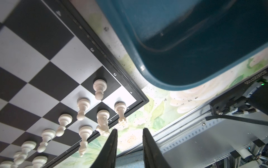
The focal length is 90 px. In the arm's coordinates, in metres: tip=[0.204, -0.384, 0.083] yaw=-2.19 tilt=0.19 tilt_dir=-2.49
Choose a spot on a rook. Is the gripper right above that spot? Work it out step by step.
Rook: at (120, 111)
Where the gripper would land: (123, 99)
Error right in the picture ≈ -0.007 m
Error up in the picture ≈ -0.010 m
Picture right, in the arm's axes = (cos(yaw), sin(yaw)) = (cos(-2.19), sin(-2.19)) = (-0.580, -0.814)
Picture up, in the arm's axes = (-sin(yaw), cos(yaw)) = (0.814, -0.580)
Move = error right × picture right + error up × picture up = -0.007 × (-0.580, -0.814) + (-0.010) × (0.814, -0.580) = (-0.004, 0.011) m
New position = tip + move = (0.204, -0.384) + (-0.004, 0.011) = (0.200, -0.373) m
Distance to move = √((-0.004)² + 0.011²) = 0.012 m
Lined up (within 0.02 m)? 0.012 < 0.02, so yes
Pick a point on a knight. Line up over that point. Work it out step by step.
Knight: at (102, 120)
Where the gripper would land: (123, 99)
Error right in the picture ≈ -0.031 m
Error up in the picture ≈ -0.017 m
Picture right, in the arm's axes = (cos(yaw), sin(yaw)) = (cos(-2.19), sin(-2.19)) = (-0.580, -0.814)
Picture up, in the arm's axes = (-sin(yaw), cos(yaw)) = (0.814, -0.580)
Move = error right × picture right + error up × picture up = -0.031 × (-0.580, -0.814) + (-0.017) × (0.814, -0.580) = (0.004, 0.035) m
New position = tip + move = (0.204, -0.384) + (0.004, 0.035) = (0.208, -0.349) m
Distance to move = √(0.004² + 0.035²) = 0.035 m
Lined up before the move (within 0.02 m)? 0.035 ≥ 0.02, so no
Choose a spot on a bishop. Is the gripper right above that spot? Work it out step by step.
Bishop: at (84, 136)
Where the gripper would land: (123, 99)
Error right in the picture ≈ -0.062 m
Error up in the picture ≈ -0.046 m
Picture right, in the arm's axes = (cos(yaw), sin(yaw)) = (cos(-2.19), sin(-2.19)) = (-0.580, -0.814)
Picture up, in the arm's axes = (-sin(yaw), cos(yaw)) = (0.814, -0.580)
Move = error right × picture right + error up × picture up = -0.062 × (-0.580, -0.814) + (-0.046) × (0.814, -0.580) = (-0.001, 0.077) m
New position = tip + move = (0.204, -0.384) + (-0.001, 0.077) = (0.203, -0.307) m
Distance to move = √((-0.001)² + 0.077²) = 0.077 m
Lined up (within 0.02 m)? 0.077 ≥ 0.02, so no
